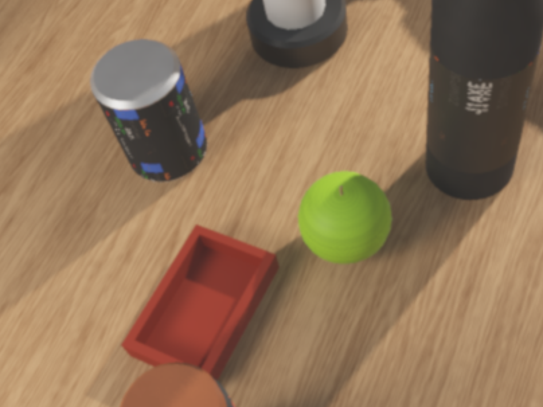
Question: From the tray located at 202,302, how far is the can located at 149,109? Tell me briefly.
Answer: About 16.0 centimetres.

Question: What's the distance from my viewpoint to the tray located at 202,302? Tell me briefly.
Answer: Maybe 63.1 centimetres.

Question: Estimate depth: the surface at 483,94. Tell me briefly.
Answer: Maybe 53.8 centimetres.

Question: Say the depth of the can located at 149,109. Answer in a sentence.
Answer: Its depth is about 62.1 centimetres.

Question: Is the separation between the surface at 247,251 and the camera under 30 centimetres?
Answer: no

